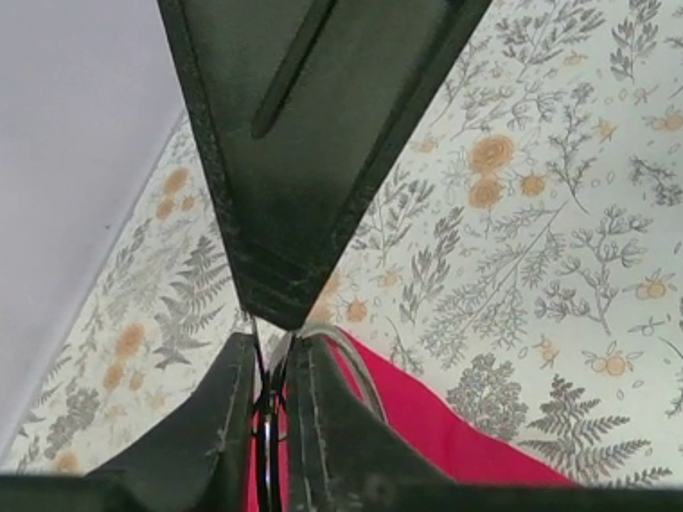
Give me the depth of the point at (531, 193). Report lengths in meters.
The depth is 0.560 m.
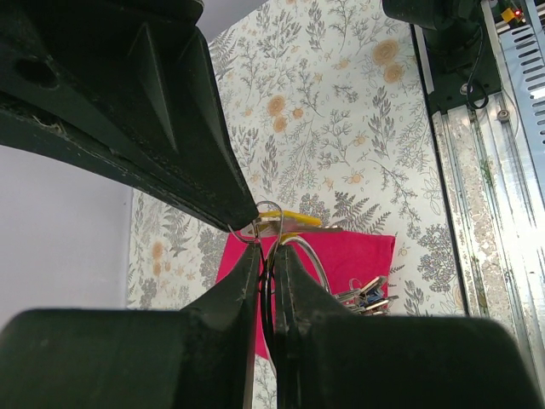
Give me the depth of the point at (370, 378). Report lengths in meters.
The depth is 0.030 m.
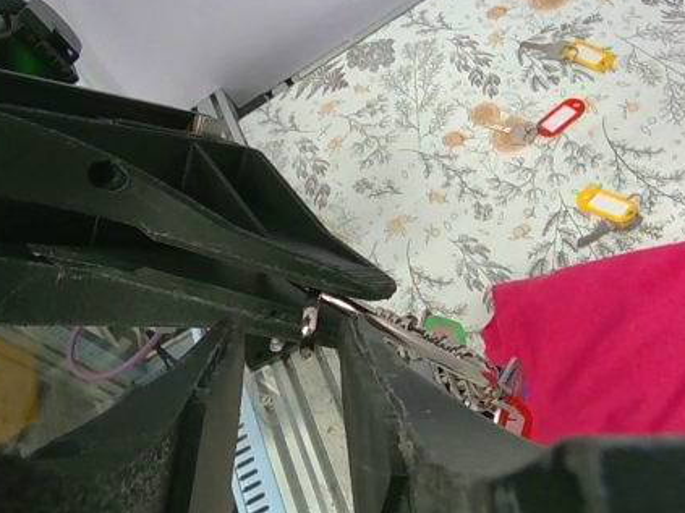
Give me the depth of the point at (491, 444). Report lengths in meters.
The depth is 0.077 m.
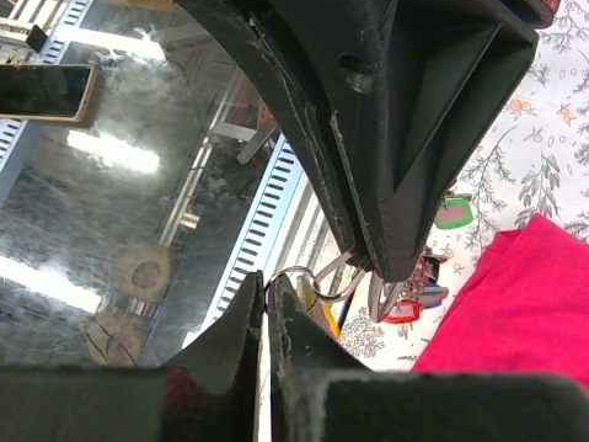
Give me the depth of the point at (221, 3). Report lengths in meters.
The depth is 0.098 m.
